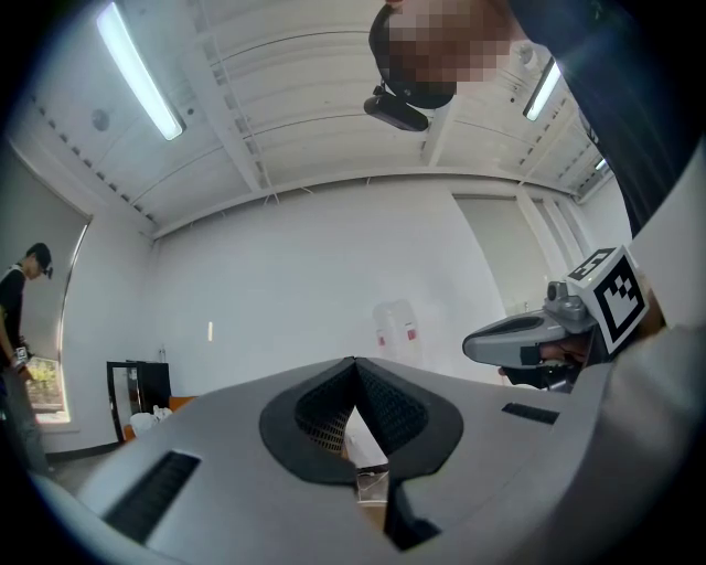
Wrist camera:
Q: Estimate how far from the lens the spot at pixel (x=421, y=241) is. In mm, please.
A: Close to 1567 mm.
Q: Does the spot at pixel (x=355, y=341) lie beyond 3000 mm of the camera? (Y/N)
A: N.
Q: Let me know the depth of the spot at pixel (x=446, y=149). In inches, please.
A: I'd estimate 63.6 in.
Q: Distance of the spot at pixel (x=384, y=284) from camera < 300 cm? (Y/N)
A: Y.
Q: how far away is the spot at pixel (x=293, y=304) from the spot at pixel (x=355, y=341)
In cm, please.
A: It comes to 61.7 cm.
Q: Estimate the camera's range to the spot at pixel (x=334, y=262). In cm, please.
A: Close to 151.4 cm.
